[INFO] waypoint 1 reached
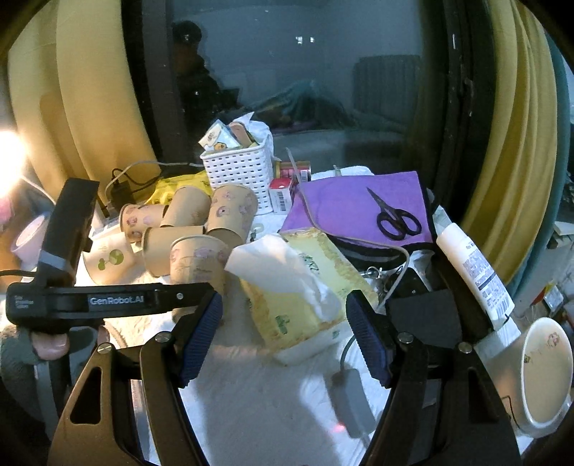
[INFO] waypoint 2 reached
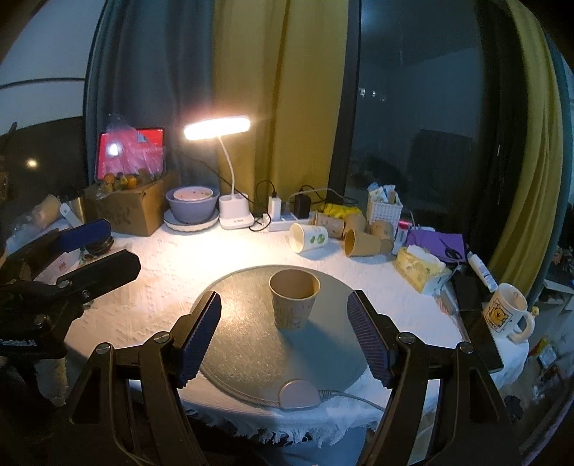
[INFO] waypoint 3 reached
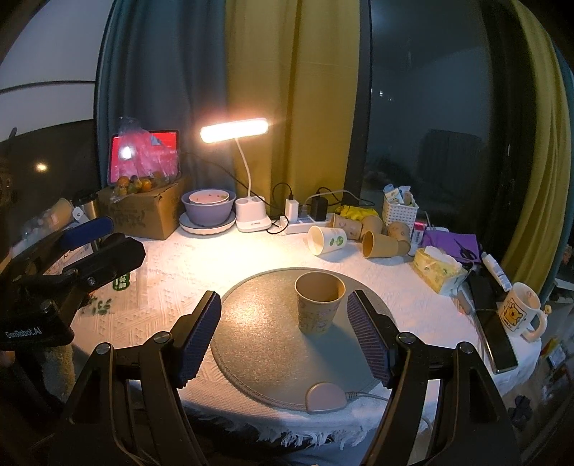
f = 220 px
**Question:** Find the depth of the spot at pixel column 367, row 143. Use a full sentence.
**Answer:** The range from the camera to the spot at pixel column 367, row 143 is 0.649 metres.

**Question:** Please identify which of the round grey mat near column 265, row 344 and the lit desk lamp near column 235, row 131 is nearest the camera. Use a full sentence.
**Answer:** Weighing the round grey mat near column 265, row 344 against the lit desk lamp near column 235, row 131 for camera distance, the nearer is the round grey mat.

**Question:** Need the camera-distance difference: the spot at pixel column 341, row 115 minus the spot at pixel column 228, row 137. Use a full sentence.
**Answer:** Subtracting the depth of the spot at pixel column 228, row 137 from that of the spot at pixel column 341, row 115 gives 0.083 metres.

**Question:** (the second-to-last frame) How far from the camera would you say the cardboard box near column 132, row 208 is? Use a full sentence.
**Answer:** The camera sees the cardboard box near column 132, row 208 at a depth of 0.488 metres.

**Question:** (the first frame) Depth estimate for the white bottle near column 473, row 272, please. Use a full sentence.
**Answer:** The distance from the camera to the white bottle near column 473, row 272 is 0.150 metres.

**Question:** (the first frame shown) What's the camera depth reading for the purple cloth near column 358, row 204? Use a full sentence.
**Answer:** Looking through the camera, the purple cloth near column 358, row 204 is about 0.292 metres away.

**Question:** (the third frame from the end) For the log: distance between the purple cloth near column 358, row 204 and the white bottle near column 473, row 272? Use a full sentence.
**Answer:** Measured in 3D, the distance from the purple cloth near column 358, row 204 to the white bottle near column 473, row 272 is 0.179 metres.

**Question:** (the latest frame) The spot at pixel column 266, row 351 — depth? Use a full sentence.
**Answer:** The distance between the lens and the spot at pixel column 266, row 351 is 0.290 metres.

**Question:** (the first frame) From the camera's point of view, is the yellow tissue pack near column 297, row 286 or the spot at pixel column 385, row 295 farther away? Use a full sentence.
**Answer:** For the spot at pixel column 385, row 295 versus the yellow tissue pack near column 297, row 286, the deeper object is the spot at pixel column 385, row 295.

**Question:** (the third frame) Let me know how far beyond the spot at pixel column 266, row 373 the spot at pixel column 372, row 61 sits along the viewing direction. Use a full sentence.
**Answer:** The front-to-back separation from the spot at pixel column 266, row 373 back to the spot at pixel column 372, row 61 is 0.285 metres.

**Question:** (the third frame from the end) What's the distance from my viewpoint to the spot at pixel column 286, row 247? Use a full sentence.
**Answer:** The z-distance from the camera to the spot at pixel column 286, row 247 is 0.200 metres.

